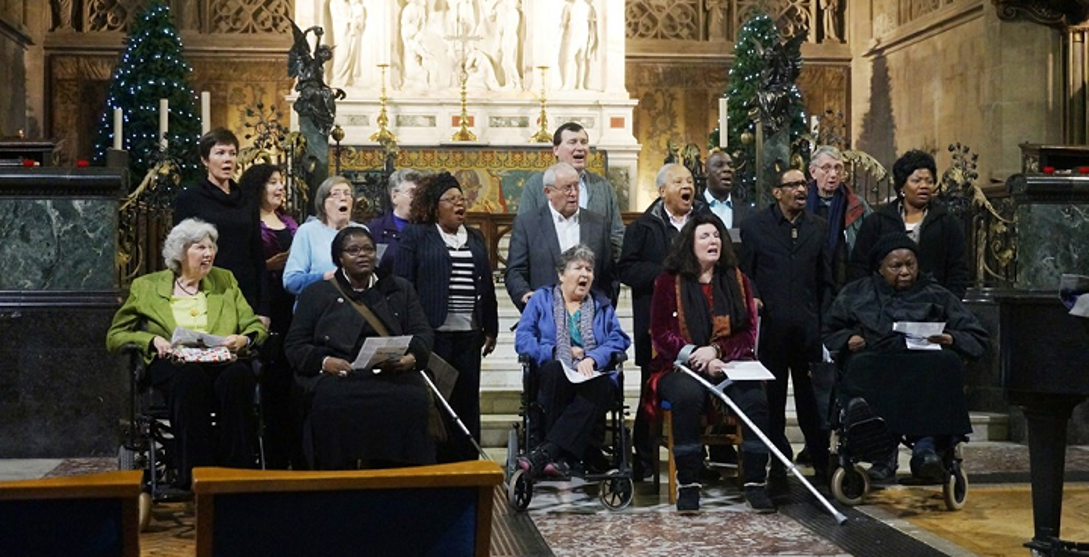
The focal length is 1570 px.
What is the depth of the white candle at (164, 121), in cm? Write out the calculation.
Edge pixels: (164, 98), (164, 150)
Actual size ~ 40.9 cm
Apparent size = 150 - 98 = 52 px
Distance = focal length * actual size / apparent size = 1570 * 40.9 / 52 = 1234.9 cm
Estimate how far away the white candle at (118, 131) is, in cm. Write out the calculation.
Edge pixels: (118, 107), (117, 150)
Actual size ~ 33.3 cm
Apparent size = sqrt((118 - 117)**2 + (150 - 107)**2) = 43 px
Distance = focal length * actual size / apparent size = 1570 * 33.3 / 43 = 1215.8 cm
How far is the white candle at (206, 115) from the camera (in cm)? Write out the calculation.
Edge pixels: (205, 90), (205, 133)
Actual size ~ 35.5 cm
Apparent size = 133 - 90 = 43 px
Distance = focal length * actual size / apparent size = 1570 * 35.5 / 43 = 1296.2 cm
